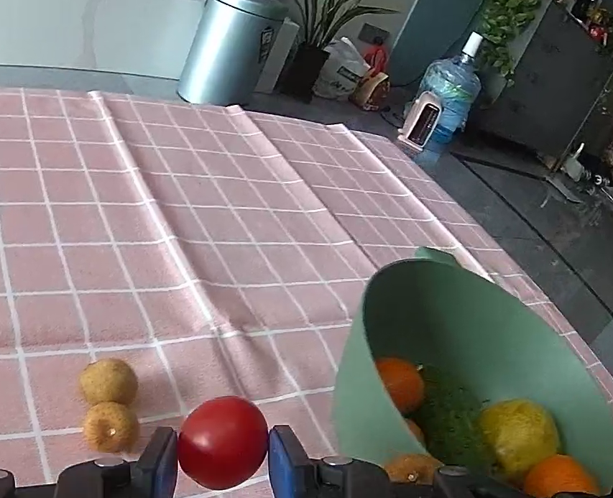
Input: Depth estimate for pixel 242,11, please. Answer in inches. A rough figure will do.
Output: 60
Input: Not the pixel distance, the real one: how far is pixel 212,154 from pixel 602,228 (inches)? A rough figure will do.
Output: 134
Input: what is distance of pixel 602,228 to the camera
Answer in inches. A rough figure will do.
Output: 126
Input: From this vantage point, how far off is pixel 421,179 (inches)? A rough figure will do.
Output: 29
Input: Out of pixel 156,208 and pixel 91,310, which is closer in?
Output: pixel 91,310
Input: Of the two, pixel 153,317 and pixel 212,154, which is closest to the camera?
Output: pixel 153,317
